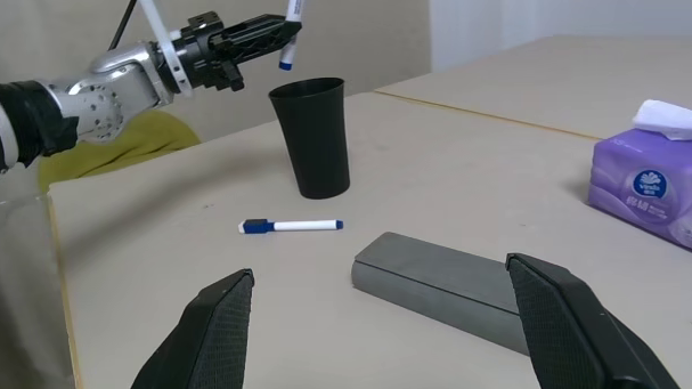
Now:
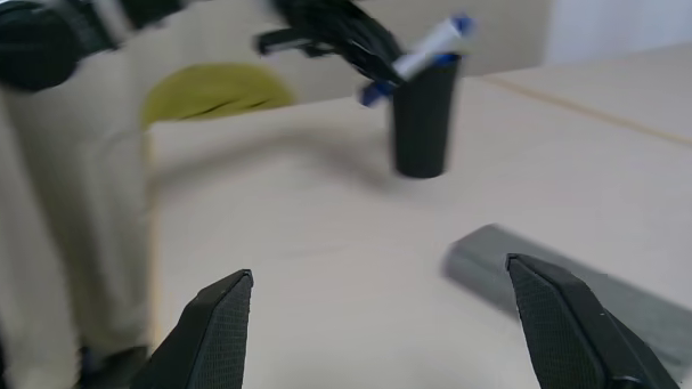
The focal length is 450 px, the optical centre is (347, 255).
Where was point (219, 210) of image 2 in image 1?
[132, 263]
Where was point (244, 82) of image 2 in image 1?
[143, 128]
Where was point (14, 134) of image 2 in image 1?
out of view
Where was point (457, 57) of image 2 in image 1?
[341, 81]
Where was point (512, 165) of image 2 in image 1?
[406, 173]
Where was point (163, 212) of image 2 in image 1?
[74, 276]
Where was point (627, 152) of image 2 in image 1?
[503, 144]
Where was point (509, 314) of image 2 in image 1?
[415, 311]
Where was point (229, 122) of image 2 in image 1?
[132, 172]
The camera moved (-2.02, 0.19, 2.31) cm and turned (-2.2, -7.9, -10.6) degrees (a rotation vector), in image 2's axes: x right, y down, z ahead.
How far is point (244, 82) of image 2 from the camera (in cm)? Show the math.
In image 1: (143, 128)
Lens distortion: small
With the camera's turn undone = (143, 128) rotated by (2.2, 7.9, 10.6) degrees = (238, 87)
Parallax in x = 238 - 244 = -6 px, too small to triangulate
Estimated depth ≈ 98.5 cm
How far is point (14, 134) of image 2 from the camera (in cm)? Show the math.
In image 1: out of view, so can't triangulate
Estimated depth ≈ 101.3 cm
